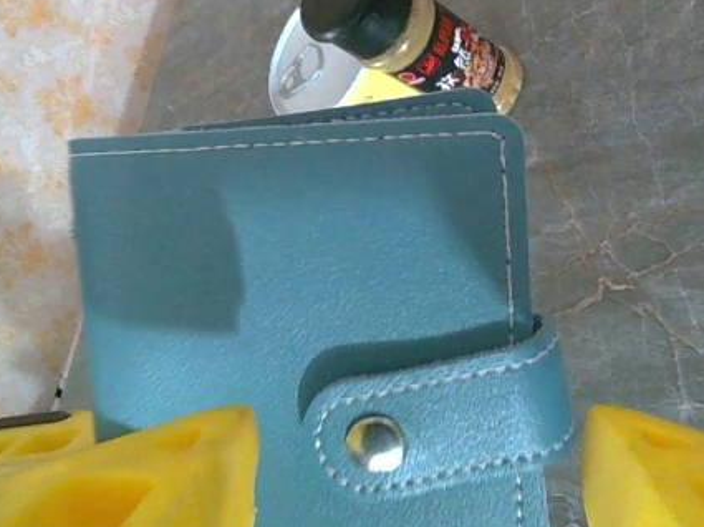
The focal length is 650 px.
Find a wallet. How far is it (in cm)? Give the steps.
Pixel: (318, 272)
Edge pixels: (93, 396), (554, 336)
Size in the image = √((554 − 93)² + (396 − 336)²) = 465 px
True size ≈ 7.9 cm
Distance from the camera = focal length × true size / size in the image = 650 × 7.9 / 465 = 11.0 cm
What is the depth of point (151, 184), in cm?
10.7
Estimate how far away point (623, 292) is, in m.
0.249
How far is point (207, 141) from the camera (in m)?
0.107
